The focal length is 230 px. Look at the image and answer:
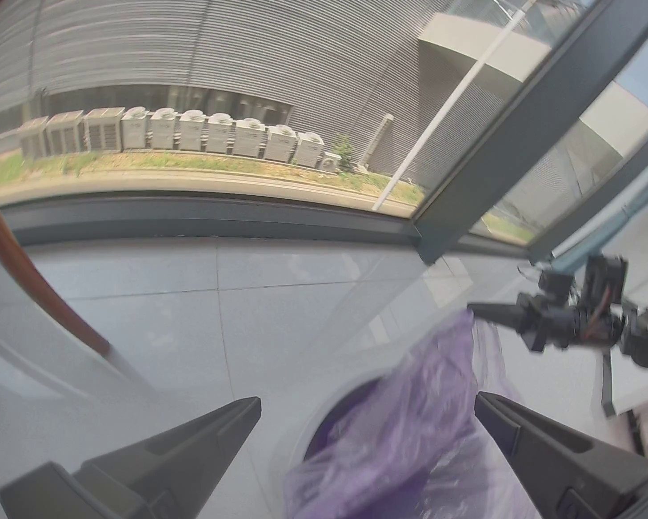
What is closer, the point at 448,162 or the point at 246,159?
the point at 246,159

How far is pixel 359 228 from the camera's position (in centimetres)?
65.4

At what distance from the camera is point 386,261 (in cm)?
68.7

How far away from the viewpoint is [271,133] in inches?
18.43

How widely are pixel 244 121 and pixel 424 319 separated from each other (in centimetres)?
65.0

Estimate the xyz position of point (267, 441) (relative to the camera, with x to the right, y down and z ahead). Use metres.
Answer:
(-0.101, 0.281, 0.299)

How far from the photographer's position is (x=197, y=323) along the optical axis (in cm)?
38.5

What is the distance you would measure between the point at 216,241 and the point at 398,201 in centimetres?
55.8

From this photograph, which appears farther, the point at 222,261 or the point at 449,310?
the point at 449,310

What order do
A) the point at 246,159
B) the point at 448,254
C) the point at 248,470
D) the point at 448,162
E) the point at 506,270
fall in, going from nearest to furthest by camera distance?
the point at 248,470 < the point at 246,159 < the point at 448,162 < the point at 448,254 < the point at 506,270

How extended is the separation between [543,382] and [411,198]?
0.950 metres

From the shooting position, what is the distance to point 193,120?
39.5 cm

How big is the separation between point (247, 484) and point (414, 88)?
2.657 ft

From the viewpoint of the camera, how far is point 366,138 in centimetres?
52.9

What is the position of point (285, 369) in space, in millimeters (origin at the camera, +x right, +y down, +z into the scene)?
(-74, 196, 389)

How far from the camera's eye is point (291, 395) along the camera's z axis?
0.362 metres

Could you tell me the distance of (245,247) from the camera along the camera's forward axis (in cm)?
53.1

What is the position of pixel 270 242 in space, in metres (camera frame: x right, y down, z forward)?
(-0.132, -0.043, 0.568)

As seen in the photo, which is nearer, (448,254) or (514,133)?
(514,133)

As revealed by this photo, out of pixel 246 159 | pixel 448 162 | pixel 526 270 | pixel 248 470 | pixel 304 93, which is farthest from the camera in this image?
pixel 526 270

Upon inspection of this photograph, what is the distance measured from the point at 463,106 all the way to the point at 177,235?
75.7 centimetres

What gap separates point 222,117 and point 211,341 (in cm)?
41.8

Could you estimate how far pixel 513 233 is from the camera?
1181 mm
